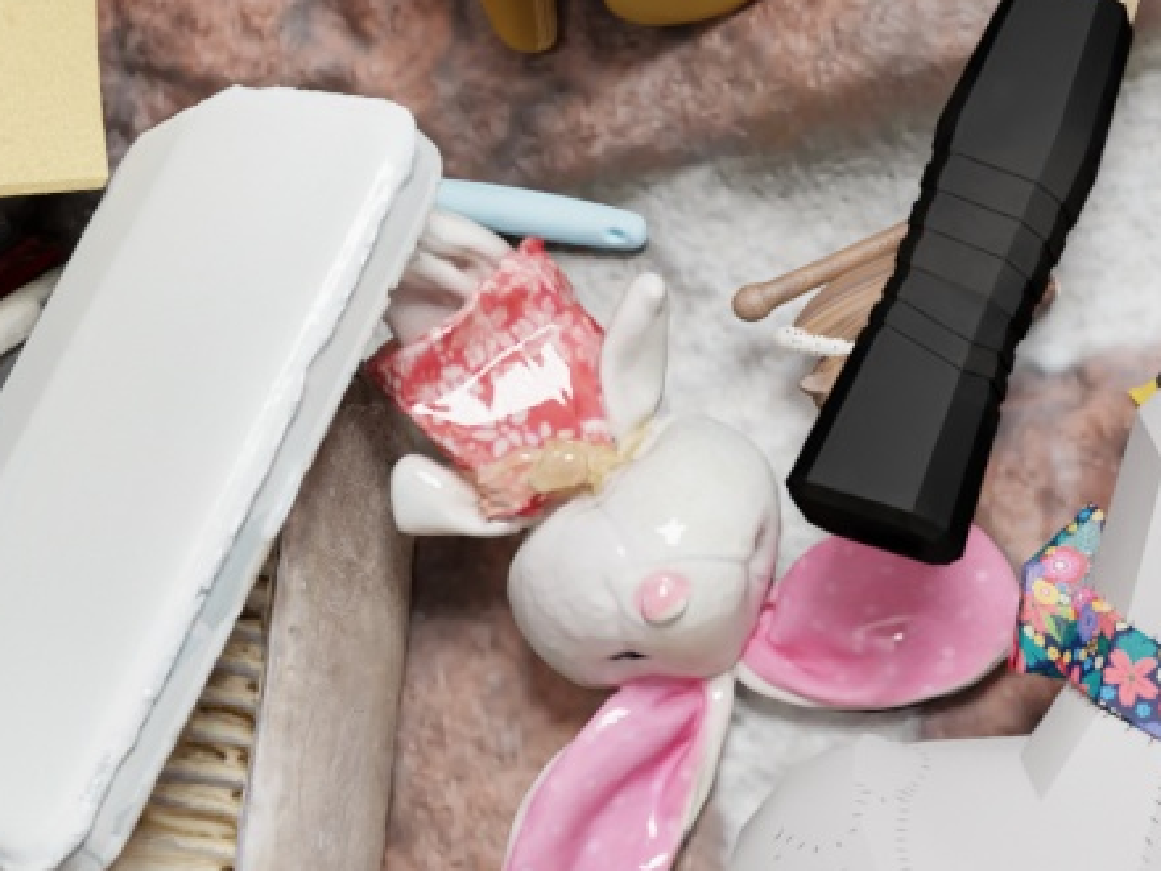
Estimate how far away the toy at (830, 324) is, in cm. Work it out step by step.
Edges: (782, 337), (907, 227)
Actual size ≈ 4.5 cm
Size in pixels = √((907 − 782)² + (337 − 227)²) = 167 px
Focal length ≈ 2420 px
Depth = focal length × actual size ÷ size in pixels = 2420 × 4.5 ÷ 167 = 65.2 cm
